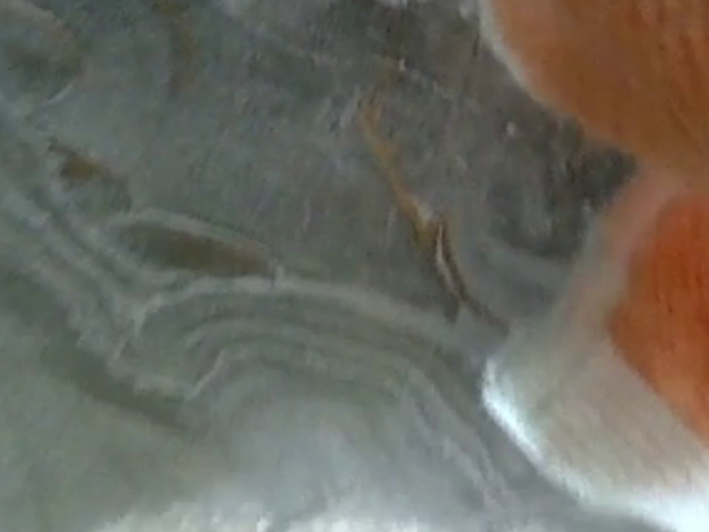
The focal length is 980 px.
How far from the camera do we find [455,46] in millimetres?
102

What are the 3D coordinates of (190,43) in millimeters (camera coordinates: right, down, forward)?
(-16, -21, 96)

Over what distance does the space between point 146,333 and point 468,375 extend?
36 mm

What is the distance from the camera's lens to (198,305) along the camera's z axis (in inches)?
4.07

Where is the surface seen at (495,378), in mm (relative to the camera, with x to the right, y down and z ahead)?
(16, 13, 112)

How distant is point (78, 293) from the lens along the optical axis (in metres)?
0.100

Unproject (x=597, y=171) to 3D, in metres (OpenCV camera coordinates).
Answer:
(0.028, -0.011, 0.109)

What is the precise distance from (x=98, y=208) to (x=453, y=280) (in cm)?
3.8

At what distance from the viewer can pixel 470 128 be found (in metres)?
0.105

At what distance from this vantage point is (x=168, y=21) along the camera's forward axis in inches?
3.73

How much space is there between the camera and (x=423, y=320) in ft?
0.361

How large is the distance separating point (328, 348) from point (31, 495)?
0.034 meters

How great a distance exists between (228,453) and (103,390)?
0.015m

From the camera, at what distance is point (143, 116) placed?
0.097 meters

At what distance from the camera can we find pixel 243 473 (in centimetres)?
11.0

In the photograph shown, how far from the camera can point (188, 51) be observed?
9.6cm

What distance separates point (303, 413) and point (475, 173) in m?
0.032
